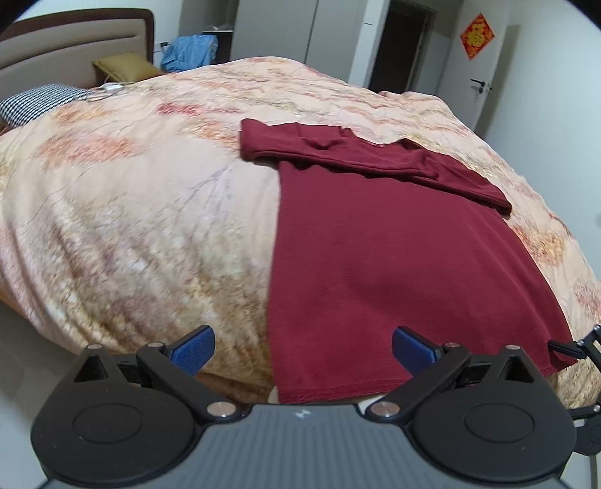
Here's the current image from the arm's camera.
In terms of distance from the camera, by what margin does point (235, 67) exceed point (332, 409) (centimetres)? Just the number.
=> 118
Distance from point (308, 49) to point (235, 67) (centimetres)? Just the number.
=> 159
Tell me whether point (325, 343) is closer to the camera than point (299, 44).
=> yes
